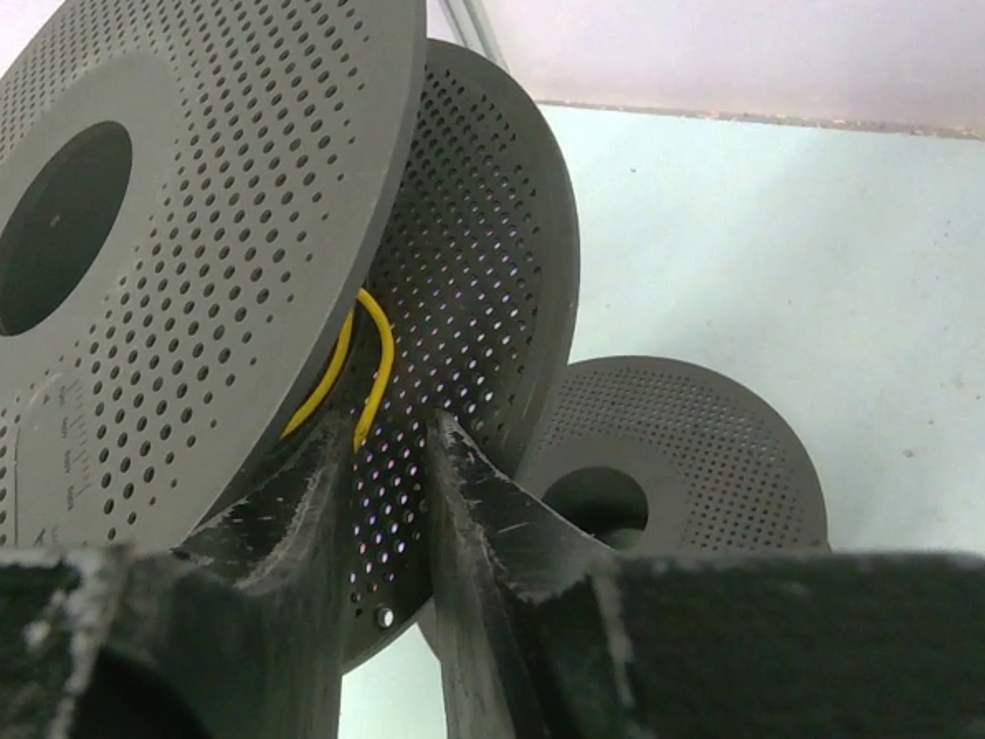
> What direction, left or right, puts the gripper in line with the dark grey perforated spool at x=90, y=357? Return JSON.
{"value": "left"}
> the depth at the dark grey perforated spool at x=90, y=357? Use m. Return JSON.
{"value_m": 0.131}
